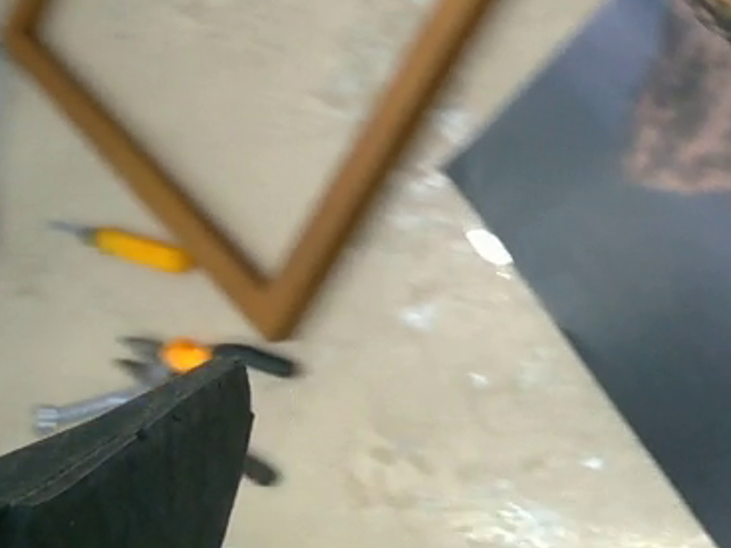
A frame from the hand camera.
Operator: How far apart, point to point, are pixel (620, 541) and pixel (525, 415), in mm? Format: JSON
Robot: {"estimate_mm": 72}
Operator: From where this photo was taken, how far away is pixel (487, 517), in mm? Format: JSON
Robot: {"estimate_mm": 430}
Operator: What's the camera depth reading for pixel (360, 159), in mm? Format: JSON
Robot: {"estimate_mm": 453}
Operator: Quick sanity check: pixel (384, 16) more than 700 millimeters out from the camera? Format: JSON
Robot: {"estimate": false}
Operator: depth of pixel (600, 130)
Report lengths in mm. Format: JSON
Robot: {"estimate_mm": 385}
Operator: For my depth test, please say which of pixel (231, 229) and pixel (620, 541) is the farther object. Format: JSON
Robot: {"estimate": "pixel (231, 229)"}
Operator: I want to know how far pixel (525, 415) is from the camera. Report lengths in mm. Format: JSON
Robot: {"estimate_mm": 416}
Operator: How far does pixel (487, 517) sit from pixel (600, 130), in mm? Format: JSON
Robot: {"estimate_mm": 198}
